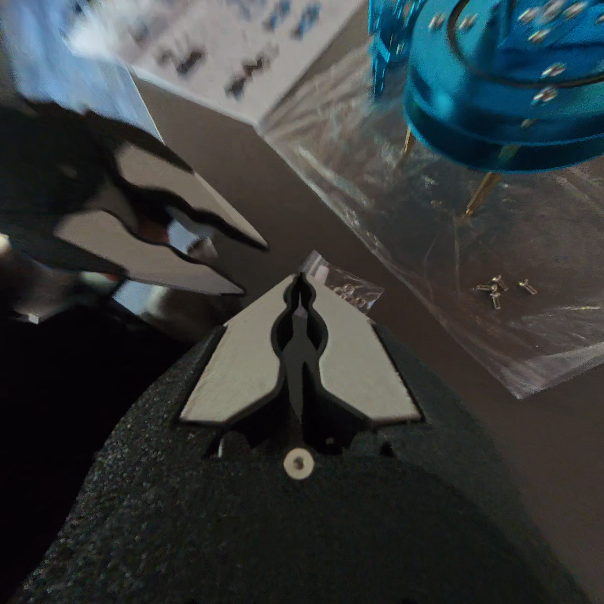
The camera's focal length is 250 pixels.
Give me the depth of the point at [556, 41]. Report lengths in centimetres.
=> 10.4 cm
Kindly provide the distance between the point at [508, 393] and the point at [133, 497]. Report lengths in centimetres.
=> 17.2 cm
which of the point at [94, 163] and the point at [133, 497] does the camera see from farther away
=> the point at [94, 163]
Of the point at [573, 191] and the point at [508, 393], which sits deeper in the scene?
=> the point at [573, 191]
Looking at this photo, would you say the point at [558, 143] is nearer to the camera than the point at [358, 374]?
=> no
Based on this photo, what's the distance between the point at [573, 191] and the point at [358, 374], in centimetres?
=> 20.4 cm
